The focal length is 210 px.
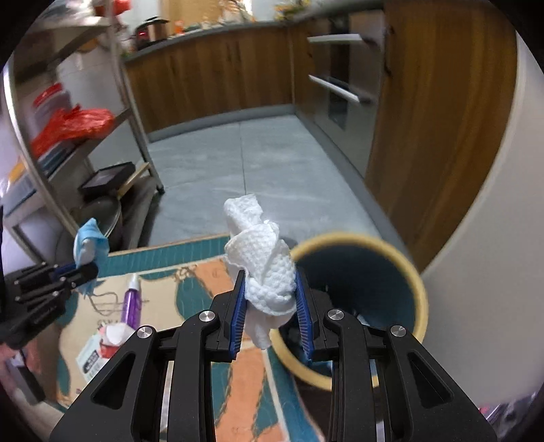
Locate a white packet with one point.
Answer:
(90,357)

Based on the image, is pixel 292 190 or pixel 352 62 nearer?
pixel 352 62

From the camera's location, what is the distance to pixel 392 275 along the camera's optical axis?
1.049ft

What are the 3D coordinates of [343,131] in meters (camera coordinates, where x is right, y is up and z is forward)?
(0.294, 0.385, 0.769)

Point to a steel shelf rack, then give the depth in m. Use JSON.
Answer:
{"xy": [133, 112], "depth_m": 0.612}

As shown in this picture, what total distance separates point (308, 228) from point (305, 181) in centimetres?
27.0

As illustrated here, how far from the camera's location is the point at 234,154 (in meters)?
1.111

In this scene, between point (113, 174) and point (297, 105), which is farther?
point (297, 105)

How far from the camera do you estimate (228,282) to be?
336 millimetres

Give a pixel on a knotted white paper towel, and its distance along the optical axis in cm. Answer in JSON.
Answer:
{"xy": [264, 265], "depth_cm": 10.6}

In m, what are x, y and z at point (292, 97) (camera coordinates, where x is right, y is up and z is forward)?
(0.156, 0.973, 1.385)

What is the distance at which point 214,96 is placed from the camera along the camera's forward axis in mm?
1279

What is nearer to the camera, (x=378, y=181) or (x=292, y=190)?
(x=378, y=181)

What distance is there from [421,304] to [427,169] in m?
0.305

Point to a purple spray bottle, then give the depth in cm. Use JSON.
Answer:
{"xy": [131, 303], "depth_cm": 29.3}

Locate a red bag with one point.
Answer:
(71, 126)

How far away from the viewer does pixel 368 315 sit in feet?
1.304

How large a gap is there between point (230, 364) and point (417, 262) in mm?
505

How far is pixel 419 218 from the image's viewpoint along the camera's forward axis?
1.427ft

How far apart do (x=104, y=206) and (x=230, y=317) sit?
72.8 cm

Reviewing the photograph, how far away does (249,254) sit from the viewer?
112mm

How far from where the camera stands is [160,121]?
132.4cm
